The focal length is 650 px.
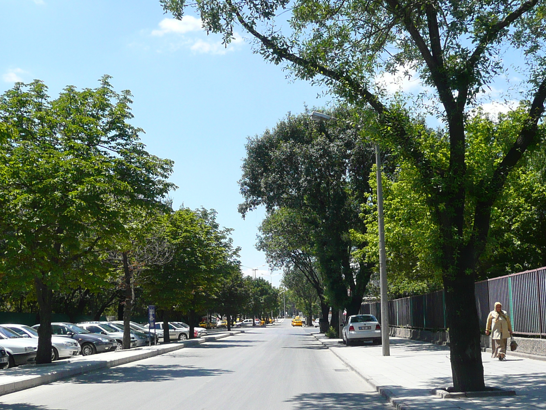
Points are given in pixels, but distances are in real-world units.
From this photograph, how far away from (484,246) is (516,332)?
34.9ft

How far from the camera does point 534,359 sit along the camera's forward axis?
18705mm

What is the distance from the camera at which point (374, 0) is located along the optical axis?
464 inches

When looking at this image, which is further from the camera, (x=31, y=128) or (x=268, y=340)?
(x=268, y=340)

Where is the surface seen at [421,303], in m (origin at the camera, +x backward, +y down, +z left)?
(-34.94, 5.30, -7.99)

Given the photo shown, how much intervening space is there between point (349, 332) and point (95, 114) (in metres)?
18.2

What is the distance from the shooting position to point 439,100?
40.2 feet

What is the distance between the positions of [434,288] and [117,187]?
75.9ft

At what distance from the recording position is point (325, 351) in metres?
31.0

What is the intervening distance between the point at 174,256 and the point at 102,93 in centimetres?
1713

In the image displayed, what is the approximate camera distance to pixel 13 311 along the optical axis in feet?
198

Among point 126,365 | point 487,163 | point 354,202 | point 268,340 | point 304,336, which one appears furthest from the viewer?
point 304,336

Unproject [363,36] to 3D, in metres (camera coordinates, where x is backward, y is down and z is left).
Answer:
(-12.87, -3.32, -1.80)

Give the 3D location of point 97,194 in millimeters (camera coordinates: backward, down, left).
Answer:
(-19038, -306, 5105)

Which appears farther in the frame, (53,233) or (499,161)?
(53,233)

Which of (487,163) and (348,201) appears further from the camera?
(348,201)

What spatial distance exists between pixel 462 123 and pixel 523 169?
42.5 feet

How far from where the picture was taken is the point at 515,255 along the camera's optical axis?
2687 centimetres

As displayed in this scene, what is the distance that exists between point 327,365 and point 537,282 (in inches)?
288

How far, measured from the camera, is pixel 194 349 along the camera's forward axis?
3548 centimetres

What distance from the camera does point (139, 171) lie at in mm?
22796

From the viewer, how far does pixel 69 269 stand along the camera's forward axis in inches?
822

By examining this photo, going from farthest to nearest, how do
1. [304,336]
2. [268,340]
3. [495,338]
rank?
[304,336], [268,340], [495,338]
